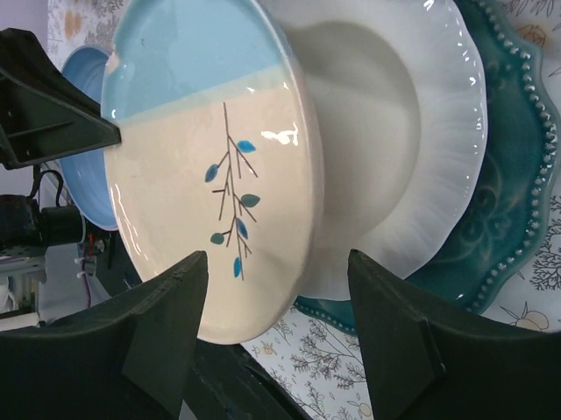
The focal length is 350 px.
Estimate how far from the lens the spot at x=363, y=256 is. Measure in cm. 13.3 centimeters
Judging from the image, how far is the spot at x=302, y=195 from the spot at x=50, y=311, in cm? 89.6 centimeters
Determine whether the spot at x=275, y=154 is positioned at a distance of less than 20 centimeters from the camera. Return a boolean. True
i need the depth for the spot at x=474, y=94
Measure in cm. 12.9 centimeters
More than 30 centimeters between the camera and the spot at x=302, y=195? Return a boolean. False
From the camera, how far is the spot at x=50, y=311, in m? 0.808 meters
